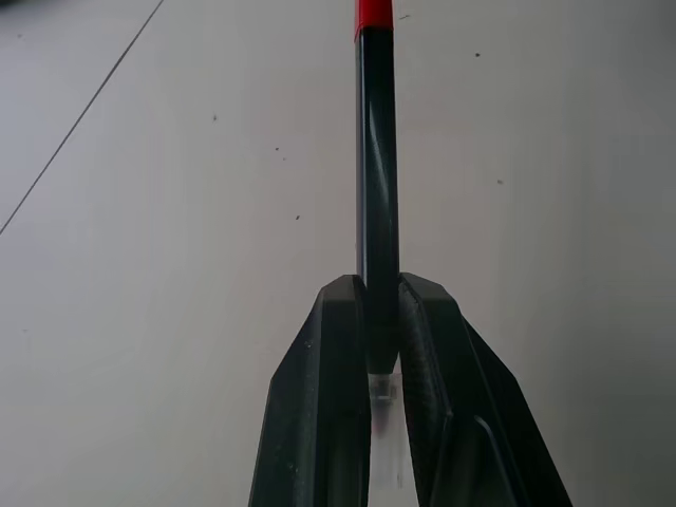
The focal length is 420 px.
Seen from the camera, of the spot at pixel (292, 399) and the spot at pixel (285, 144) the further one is the spot at pixel (285, 144).
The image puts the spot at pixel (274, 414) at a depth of 0.061 m.
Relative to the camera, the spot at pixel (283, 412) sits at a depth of 0.061 m.
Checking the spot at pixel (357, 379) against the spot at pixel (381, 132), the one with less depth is the spot at pixel (357, 379).
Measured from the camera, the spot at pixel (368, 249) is 0.094 m away.
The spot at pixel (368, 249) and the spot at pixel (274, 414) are 0.044 m apart.
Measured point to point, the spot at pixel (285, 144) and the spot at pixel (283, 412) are 0.143 m apart.
